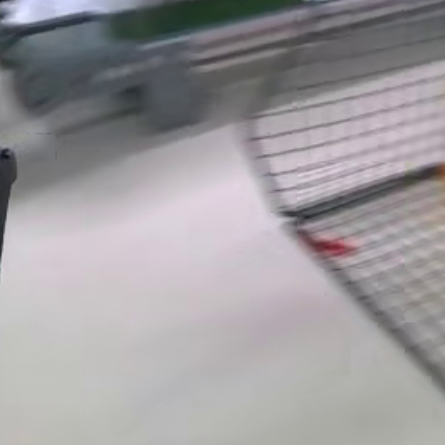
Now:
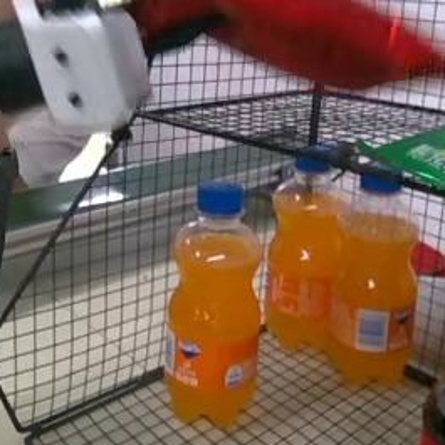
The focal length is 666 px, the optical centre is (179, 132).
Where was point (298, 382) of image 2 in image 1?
out of view
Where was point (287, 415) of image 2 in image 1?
out of view
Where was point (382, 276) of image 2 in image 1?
out of view
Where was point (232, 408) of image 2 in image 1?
out of view
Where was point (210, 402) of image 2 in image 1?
out of view
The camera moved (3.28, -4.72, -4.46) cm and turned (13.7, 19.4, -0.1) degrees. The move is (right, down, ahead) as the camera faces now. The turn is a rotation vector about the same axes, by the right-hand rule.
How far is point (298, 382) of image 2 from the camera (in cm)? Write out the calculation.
Same point in image 1: out of view, so can't triangulate
Depth ≈ 47.8 cm
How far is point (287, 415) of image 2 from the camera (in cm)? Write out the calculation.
Same point in image 1: out of view, so can't triangulate
Depth ≈ 44.1 cm
